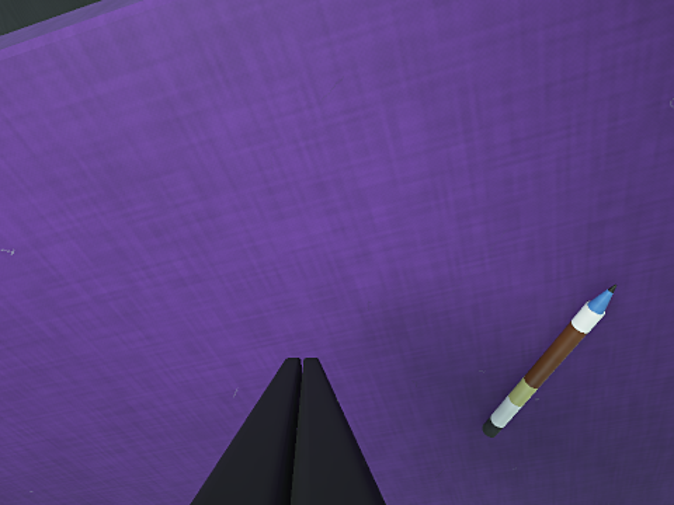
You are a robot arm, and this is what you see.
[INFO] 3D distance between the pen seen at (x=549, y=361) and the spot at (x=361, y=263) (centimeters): 9.3
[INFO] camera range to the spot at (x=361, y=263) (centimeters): 17.4
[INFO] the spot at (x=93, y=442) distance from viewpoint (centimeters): 24.4
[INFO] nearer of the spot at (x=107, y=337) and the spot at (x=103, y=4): spot at (x=103, y=4)
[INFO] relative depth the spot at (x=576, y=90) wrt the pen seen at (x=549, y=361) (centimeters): -6.7
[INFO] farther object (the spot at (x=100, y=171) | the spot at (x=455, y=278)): spot at (x=455, y=278)
